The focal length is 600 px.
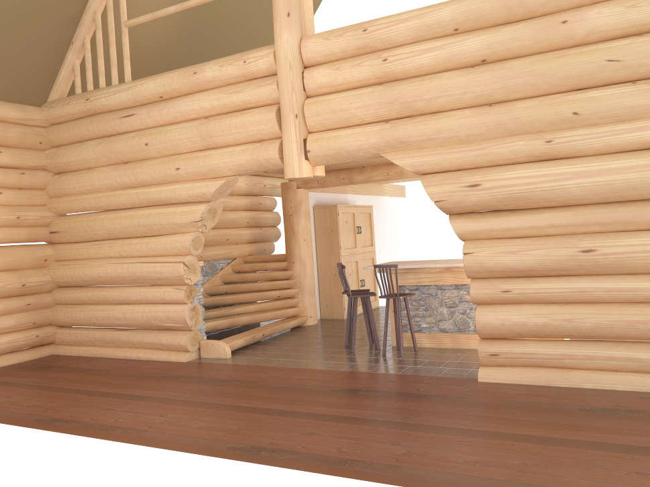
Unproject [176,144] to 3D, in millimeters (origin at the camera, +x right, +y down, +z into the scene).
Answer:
(-2267, -1519, 9076)

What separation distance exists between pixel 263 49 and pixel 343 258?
535 centimetres

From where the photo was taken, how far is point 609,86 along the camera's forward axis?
628 centimetres

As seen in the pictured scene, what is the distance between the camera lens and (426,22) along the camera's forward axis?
7.12 m

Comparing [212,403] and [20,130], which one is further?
[20,130]

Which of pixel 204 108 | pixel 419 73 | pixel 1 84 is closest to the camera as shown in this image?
pixel 419 73

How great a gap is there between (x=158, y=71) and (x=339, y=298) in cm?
596

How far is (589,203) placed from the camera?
6476 mm

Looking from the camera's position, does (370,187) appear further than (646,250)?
Yes

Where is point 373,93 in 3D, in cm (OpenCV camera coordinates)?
(61, -188, 745)

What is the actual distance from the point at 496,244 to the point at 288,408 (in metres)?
2.96

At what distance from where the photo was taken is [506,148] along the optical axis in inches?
265

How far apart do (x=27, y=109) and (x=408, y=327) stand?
7.46 m

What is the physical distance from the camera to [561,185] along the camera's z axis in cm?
639

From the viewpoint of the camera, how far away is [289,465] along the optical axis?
4761mm

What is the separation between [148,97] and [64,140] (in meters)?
2.12

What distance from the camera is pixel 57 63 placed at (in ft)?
33.7

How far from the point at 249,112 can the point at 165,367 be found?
3.93 m

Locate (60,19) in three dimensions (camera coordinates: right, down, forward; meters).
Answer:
(-4.37, -3.70, 9.81)

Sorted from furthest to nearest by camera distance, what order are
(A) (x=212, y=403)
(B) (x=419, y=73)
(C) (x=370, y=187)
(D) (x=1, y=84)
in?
(C) (x=370, y=187) → (D) (x=1, y=84) → (B) (x=419, y=73) → (A) (x=212, y=403)

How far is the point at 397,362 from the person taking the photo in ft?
26.7

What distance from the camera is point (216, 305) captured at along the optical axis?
11.2 metres
